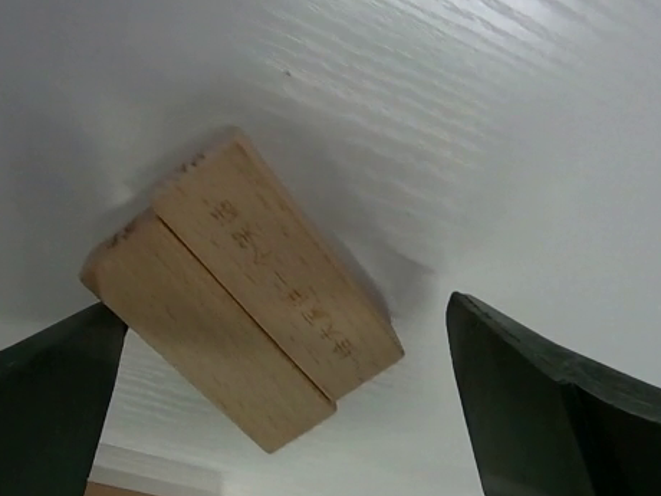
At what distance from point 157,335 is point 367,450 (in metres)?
0.087

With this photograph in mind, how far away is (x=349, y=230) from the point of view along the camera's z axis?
151 millimetres

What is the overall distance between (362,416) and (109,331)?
86mm

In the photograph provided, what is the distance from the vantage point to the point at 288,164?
14.0 centimetres

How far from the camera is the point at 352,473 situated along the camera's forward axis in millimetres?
194

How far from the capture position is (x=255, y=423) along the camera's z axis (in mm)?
158

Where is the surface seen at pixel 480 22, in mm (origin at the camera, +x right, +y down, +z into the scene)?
(35, -53, 132)

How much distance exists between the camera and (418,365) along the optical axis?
17.7 centimetres

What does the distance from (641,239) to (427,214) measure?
0.068 metres

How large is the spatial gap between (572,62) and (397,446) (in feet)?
0.421

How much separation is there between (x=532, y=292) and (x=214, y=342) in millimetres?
94

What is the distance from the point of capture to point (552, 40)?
13.7cm

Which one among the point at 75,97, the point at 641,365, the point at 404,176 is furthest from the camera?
the point at 641,365

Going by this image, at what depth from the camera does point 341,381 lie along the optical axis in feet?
0.509

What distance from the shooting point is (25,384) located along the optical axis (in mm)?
95

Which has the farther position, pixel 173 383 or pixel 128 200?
pixel 173 383

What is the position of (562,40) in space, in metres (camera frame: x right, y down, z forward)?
(0.056, -0.050, 0.138)

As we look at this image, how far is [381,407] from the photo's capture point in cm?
18.2

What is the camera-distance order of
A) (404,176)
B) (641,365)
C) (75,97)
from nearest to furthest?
(75,97) → (404,176) → (641,365)

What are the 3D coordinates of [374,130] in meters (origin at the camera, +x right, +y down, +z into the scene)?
(0.011, -0.029, 0.140)

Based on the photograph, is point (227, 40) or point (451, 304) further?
point (451, 304)

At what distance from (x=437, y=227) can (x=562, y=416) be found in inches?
3.02
